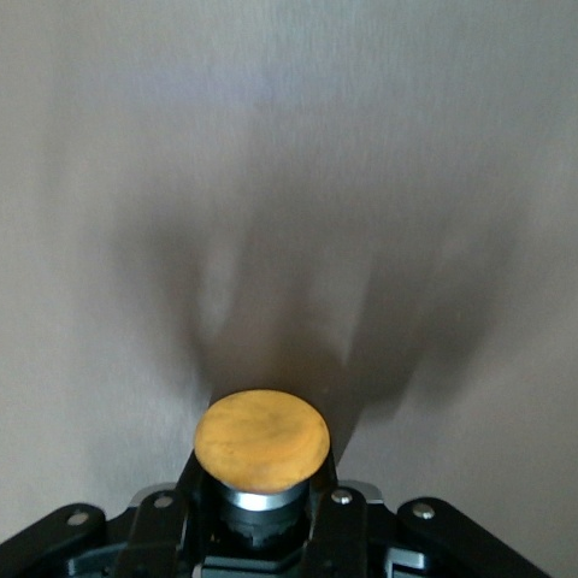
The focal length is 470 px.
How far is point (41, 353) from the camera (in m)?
0.15
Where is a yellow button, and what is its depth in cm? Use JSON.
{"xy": [260, 438], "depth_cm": 13.4}
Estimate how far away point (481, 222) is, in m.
0.13
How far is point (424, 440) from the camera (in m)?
0.16
